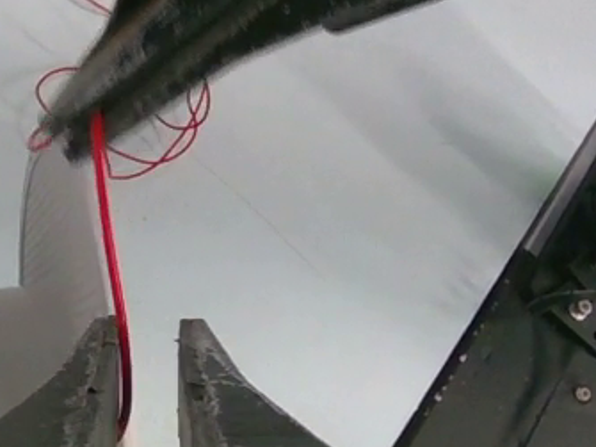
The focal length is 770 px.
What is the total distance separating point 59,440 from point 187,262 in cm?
35.9

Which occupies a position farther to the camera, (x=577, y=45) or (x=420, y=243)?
(x=577, y=45)

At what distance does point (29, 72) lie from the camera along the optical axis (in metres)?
0.44

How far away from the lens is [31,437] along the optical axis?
82mm

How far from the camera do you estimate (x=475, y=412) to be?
481 millimetres

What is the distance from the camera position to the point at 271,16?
149mm

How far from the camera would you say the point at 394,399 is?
18.23 inches

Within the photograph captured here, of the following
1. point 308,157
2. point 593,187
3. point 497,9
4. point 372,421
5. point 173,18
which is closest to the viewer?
point 173,18

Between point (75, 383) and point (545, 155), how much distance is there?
1.754ft

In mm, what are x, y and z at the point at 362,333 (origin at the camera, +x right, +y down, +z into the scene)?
(36, 66, 470)

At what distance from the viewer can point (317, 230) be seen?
48.4 cm

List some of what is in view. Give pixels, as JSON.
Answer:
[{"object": "cable", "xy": [105, 219]}]

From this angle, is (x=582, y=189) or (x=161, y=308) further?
(x=582, y=189)

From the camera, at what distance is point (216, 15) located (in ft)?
0.49

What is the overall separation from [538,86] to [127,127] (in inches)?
20.15

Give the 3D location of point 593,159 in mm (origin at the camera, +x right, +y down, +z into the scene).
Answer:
(211, -47, 608)

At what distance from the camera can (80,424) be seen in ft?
0.29

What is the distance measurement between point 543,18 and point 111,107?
560 mm
